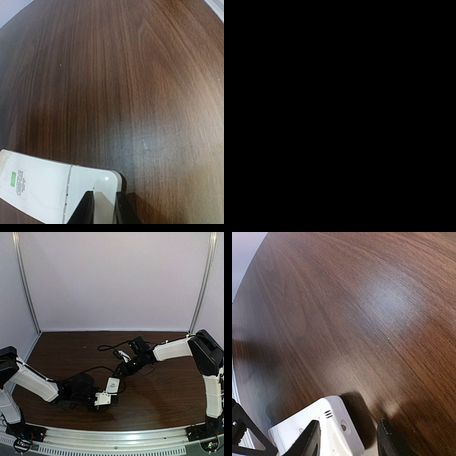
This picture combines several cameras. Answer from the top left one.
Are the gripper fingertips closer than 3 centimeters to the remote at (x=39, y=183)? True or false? False.
